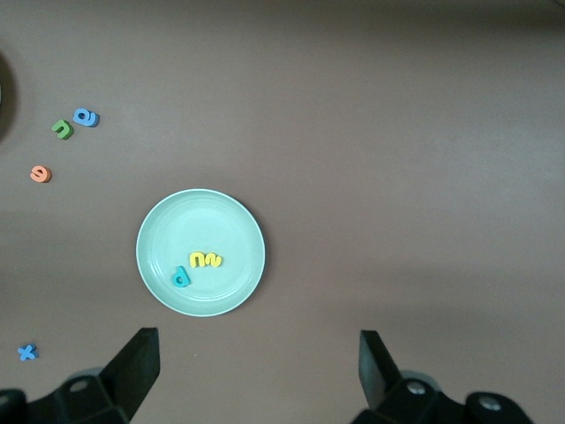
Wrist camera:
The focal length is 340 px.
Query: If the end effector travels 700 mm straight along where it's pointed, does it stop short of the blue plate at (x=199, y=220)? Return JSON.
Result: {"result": false}
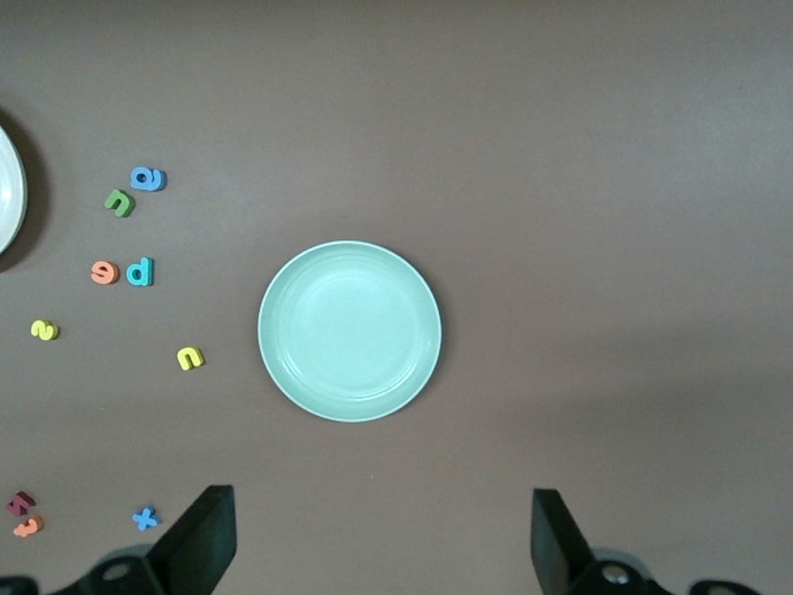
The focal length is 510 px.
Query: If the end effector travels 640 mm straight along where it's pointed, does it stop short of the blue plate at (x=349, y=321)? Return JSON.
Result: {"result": false}
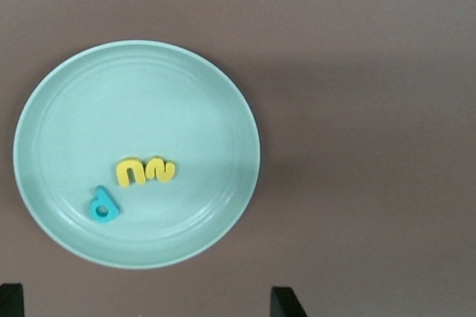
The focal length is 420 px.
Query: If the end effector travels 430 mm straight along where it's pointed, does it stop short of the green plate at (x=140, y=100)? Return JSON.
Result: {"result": false}
